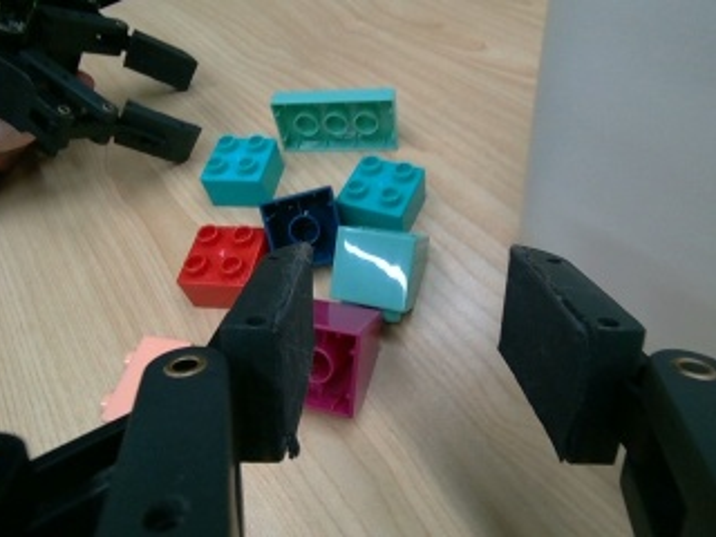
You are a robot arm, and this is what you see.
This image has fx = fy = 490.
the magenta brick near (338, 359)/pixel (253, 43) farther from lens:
pixel (253, 43)
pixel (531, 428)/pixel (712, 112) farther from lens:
pixel (531, 428)
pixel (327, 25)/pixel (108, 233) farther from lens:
pixel (327, 25)
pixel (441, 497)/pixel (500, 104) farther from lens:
pixel (500, 104)
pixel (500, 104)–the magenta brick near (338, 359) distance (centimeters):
18
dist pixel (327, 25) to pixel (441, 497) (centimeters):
33
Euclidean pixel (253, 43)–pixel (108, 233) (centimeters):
18
